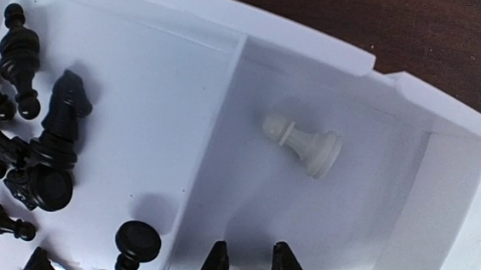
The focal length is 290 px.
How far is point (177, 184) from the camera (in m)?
0.092
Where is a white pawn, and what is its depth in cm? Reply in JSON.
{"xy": [317, 149], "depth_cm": 8.4}
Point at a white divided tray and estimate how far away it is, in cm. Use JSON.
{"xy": [185, 66], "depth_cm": 9.1}
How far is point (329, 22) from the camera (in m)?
0.096
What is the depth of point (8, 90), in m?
0.085
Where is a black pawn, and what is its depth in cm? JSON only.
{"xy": [20, 43], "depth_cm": 7.6}
